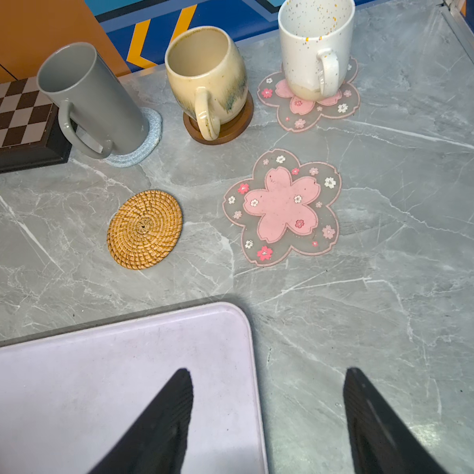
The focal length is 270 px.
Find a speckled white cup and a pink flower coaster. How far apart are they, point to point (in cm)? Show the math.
Speckled white cup: at (314, 22), depth ≈ 36.0 cm
Pink flower coaster: at (280, 203), depth ≈ 34.2 cm
Offset across the image ≈ 23.5 cm
Depth offset = 36.0 - 34.2 = 1.8 cm
Straight-line distance = √(offset across the image² + depth offset²) = √(23.5² + 1.8²) = 23.6 cm
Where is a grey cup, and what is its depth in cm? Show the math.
Position in the image: (111, 119)
Opposite edges: (60, 126), (119, 83)
Apparent size = √((119 - 60)² + (126 - 83)²) = 73 px
Physical size ≈ 9.0 cm
Distance = focal length × physical size / apparent size = 270 × 9.0 / 73 = 33.3 cm
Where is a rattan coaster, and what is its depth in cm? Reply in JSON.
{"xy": [145, 224], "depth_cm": 36.1}
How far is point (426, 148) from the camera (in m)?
0.336
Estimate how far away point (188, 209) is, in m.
0.365
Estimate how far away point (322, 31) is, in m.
0.369
